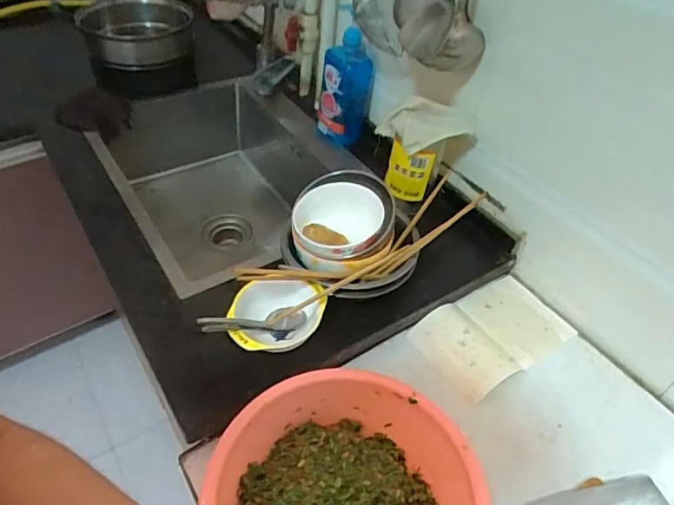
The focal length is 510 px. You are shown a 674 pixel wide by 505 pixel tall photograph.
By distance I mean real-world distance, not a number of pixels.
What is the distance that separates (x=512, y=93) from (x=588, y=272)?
1.024ft

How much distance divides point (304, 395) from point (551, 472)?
1.104 feet

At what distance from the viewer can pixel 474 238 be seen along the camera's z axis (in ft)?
2.836

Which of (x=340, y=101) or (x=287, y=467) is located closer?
(x=287, y=467)

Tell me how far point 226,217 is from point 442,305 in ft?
1.812

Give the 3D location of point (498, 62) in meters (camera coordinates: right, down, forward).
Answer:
(0.236, -0.278, 0.742)

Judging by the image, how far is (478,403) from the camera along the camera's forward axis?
711mm

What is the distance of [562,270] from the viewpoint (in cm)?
84.8

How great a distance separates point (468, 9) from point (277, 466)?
0.638 metres

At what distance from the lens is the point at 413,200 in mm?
867

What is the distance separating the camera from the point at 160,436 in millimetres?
1392

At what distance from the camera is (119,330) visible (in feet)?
4.927

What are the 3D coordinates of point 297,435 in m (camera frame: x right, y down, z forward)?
(-0.048, 0.224, 0.621)

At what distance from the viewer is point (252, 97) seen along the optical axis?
1140 mm

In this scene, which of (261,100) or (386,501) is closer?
(386,501)

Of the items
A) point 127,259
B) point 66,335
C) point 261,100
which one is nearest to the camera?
point 127,259

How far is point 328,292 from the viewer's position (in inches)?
26.44

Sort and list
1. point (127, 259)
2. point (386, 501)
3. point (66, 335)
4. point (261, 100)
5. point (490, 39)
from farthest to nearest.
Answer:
point (66, 335) → point (261, 100) → point (127, 259) → point (490, 39) → point (386, 501)

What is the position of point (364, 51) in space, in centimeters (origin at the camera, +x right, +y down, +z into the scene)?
(4.9, -35.8, 90.3)

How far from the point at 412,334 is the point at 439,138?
1.009 ft

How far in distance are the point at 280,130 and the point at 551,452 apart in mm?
867

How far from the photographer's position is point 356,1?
79.7 cm
